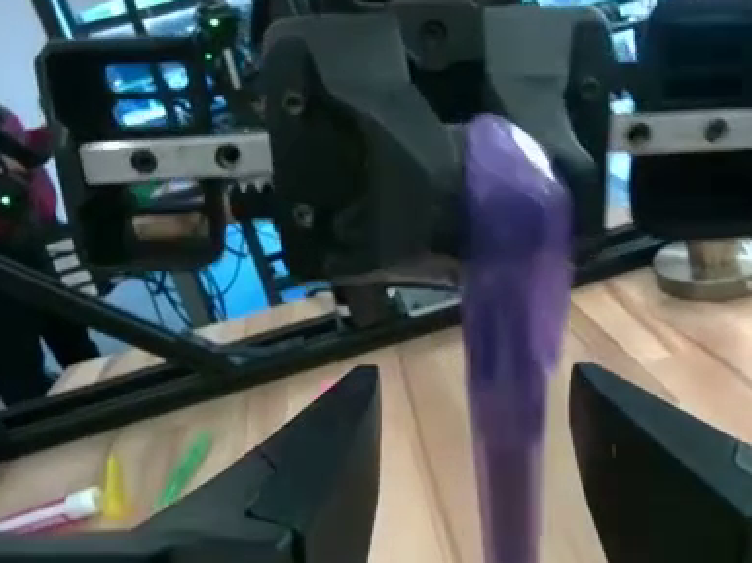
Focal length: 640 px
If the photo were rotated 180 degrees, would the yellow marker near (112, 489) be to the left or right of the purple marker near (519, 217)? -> right
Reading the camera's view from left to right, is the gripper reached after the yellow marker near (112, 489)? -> yes
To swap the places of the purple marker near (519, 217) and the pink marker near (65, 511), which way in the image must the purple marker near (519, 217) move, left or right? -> left
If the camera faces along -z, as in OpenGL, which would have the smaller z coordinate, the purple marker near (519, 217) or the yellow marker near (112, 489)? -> the yellow marker
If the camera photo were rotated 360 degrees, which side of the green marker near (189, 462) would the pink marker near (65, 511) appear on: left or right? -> left
